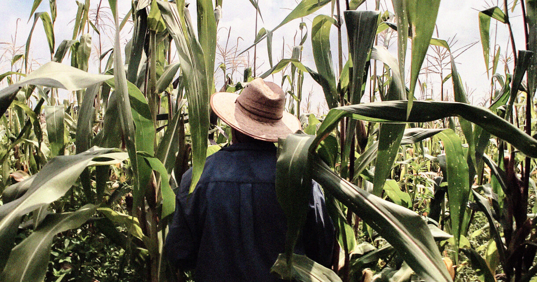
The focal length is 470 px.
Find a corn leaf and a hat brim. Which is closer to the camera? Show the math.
Corn leaf: pixel (388, 224), depth: about 112.5 cm
Hat brim: pixel (247, 120), depth: about 173.2 cm
Compare the depths: 112.5 < 173.2
Closer: corn leaf
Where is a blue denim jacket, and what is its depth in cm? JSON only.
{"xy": [240, 218], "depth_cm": 163.6}
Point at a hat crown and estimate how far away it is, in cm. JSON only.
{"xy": [263, 99], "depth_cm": 171.1}
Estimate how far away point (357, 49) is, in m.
1.362
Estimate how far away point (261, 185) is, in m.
1.633
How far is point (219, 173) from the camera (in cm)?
165.8
